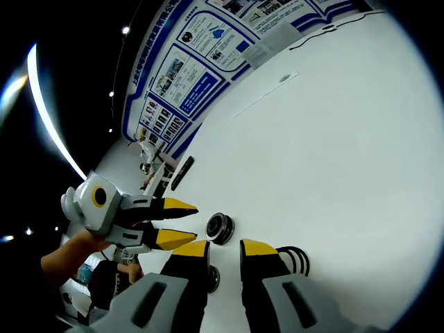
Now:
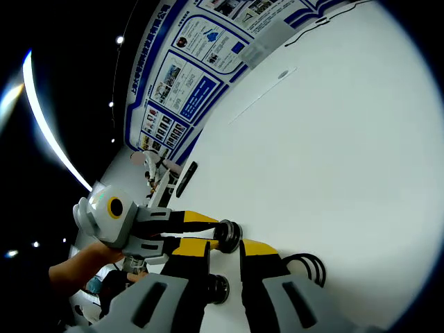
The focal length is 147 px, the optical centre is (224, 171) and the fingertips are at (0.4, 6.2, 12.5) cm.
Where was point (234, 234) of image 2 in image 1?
[227, 227]
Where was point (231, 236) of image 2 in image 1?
[224, 228]
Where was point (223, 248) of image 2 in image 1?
[215, 240]
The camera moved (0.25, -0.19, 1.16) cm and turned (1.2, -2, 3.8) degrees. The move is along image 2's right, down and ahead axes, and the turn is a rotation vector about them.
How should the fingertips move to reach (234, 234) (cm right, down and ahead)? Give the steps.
Match in image 1: (227, 227)
Lens distortion: small
With the camera's turn undone = (227, 227) rotated by (-1.2, 2, -3.8) degrees = (236, 230)
Disparity in y = 230 − 234 = -4 px, too small to triangulate
Depth ≈ 16.2 cm
Right of the camera ≈ 1.2 cm
Down from the camera ≈ 7.4 cm
Offset = (right, down, depth) − fingertips = (1.2, 7.4, 16.2) − (0.4, 6.2, 12.5) = (0.8, 1.2, 3.7) cm
If I closed now, would that point be between the fingertips? no
